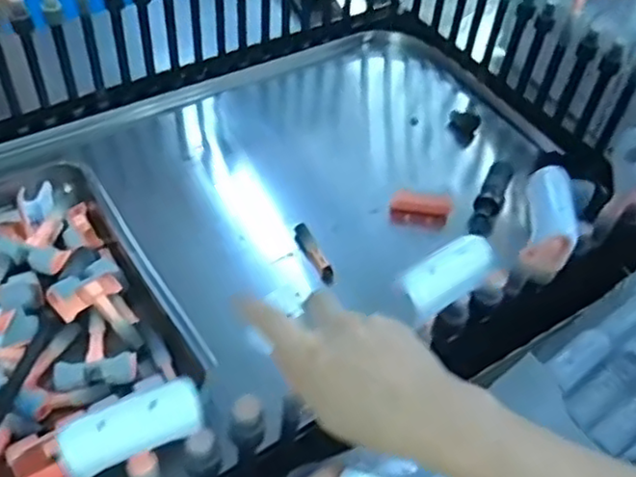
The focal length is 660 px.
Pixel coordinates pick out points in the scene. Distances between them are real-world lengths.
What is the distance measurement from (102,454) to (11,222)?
1.644 ft

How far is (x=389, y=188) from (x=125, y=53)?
554mm

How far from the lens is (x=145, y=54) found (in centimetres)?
93.7

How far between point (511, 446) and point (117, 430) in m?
0.207

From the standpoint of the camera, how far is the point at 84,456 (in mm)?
348

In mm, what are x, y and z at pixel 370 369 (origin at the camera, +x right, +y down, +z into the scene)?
(29, 73, 364)

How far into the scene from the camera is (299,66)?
116.5cm

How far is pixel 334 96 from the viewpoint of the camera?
1.204 meters

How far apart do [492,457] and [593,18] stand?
0.733 meters

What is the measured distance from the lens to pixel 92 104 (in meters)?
0.934

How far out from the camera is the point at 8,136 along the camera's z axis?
2.919ft

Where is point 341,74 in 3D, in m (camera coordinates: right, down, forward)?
(0.041, -0.285, 1.167)

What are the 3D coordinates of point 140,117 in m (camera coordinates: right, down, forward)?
(-0.281, -0.191, 1.051)

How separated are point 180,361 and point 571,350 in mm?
376

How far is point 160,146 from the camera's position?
3.531 ft

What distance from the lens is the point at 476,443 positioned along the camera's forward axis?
0.340 metres

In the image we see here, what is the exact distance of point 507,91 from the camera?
102.0 cm
